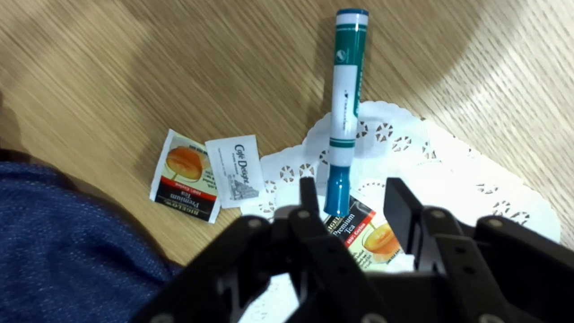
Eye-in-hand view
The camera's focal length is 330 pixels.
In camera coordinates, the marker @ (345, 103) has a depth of 210 mm.
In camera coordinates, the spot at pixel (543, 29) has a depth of 203 mm.
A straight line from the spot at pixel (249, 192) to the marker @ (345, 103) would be 104 mm long.
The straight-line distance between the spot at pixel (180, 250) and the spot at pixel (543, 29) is 308 mm.
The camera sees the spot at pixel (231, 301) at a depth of 99 mm.
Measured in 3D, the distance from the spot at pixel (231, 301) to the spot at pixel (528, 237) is 100 mm.
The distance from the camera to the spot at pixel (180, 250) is 285 mm.
